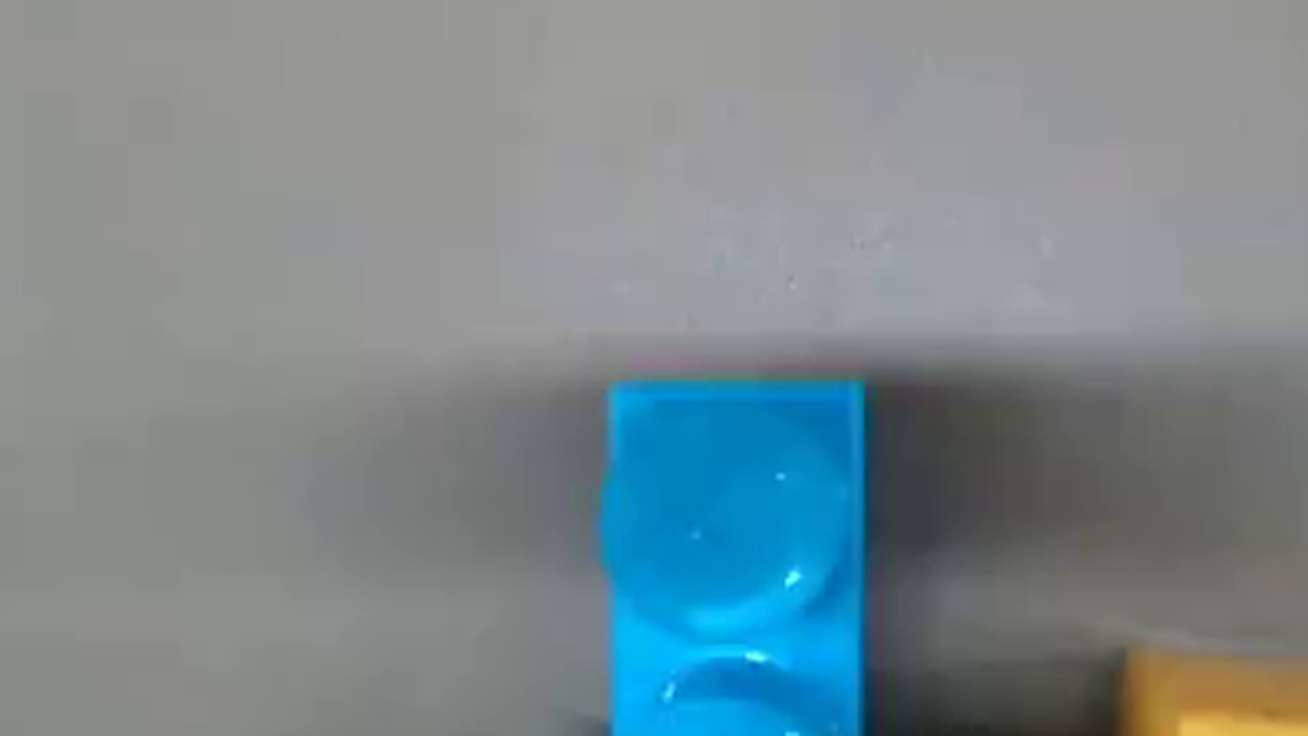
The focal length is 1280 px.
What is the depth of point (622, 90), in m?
0.190
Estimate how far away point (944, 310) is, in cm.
18.9
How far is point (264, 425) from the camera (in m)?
0.195
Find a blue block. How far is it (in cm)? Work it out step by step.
Position in the image: (734, 481)
Opposite edges: (611, 652), (857, 654)
Size in pixels = sqrt((857 - 611)**2 + (654 - 652)**2) = 246 px
Real size ~ 2.8 cm
Depth = focal length * real size / size in pixels = 1280 * 2.8 / 246 = 14.6 cm
